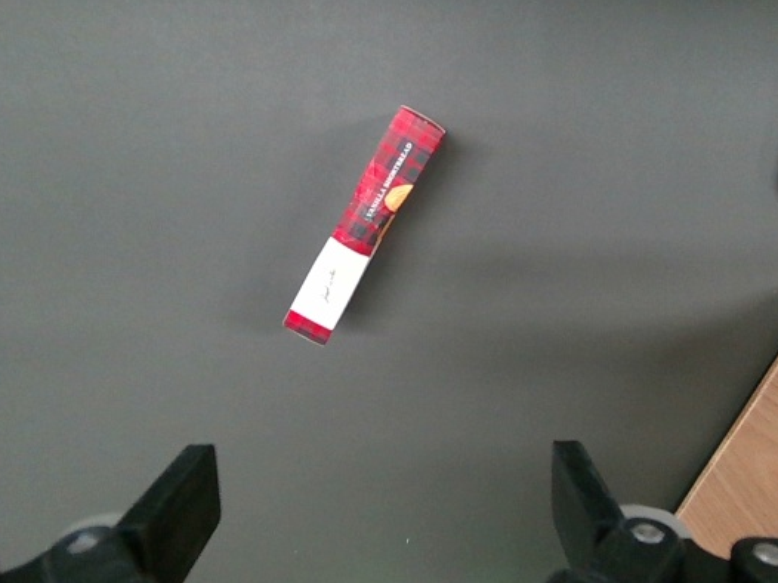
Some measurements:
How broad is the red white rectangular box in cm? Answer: Approx. 3.7 cm
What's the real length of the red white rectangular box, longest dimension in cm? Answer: Approx. 21.2 cm
